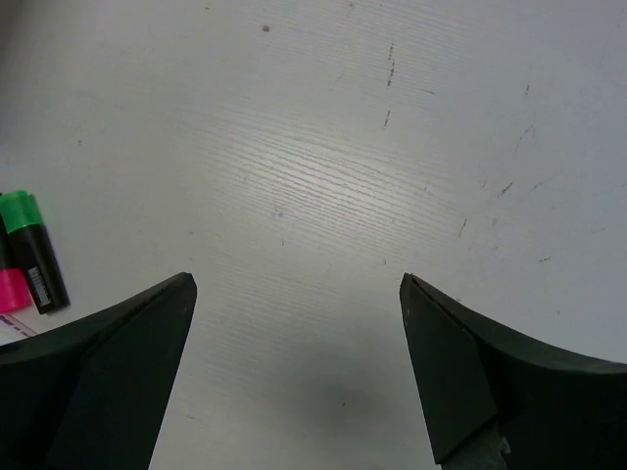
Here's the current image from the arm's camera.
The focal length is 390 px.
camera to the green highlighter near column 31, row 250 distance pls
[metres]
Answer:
0.314 metres
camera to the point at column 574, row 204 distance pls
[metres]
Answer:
0.288 metres
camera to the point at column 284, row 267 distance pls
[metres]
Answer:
0.307 metres
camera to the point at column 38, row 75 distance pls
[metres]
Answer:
0.337 metres
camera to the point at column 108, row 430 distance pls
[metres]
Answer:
0.088 metres
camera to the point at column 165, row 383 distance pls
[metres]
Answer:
0.121 metres
